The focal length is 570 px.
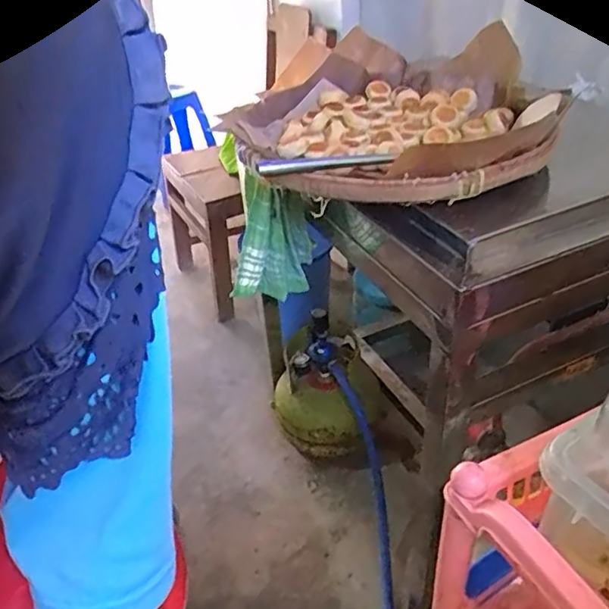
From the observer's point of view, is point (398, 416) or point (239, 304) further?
point (239, 304)

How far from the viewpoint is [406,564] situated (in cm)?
108.7

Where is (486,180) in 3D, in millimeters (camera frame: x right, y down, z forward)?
(206, -140, 645)

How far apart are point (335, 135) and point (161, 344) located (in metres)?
0.574

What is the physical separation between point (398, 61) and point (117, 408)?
866 millimetres

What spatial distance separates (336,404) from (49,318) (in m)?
1.073

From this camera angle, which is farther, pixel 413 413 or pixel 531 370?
pixel 413 413

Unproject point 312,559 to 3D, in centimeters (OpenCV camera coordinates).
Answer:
(1.7, 53.5, 119.6)

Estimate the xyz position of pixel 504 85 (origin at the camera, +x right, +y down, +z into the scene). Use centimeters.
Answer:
(30.0, -32.9, 85.5)

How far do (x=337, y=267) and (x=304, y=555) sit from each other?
0.961 meters

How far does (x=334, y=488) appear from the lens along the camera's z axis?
4.162ft

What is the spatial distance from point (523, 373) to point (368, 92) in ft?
1.673

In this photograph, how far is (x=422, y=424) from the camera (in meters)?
1.291

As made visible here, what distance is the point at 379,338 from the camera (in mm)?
1566

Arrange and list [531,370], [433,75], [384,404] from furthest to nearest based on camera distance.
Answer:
[384,404]
[433,75]
[531,370]

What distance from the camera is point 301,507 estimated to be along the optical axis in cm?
127.2

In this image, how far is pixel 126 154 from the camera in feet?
0.797

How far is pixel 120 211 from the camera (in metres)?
0.242

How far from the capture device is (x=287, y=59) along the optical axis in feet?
5.804

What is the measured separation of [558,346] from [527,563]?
501 millimetres

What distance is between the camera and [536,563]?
0.317m

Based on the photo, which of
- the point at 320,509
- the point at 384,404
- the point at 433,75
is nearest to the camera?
the point at 433,75

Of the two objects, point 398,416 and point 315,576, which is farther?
point 398,416
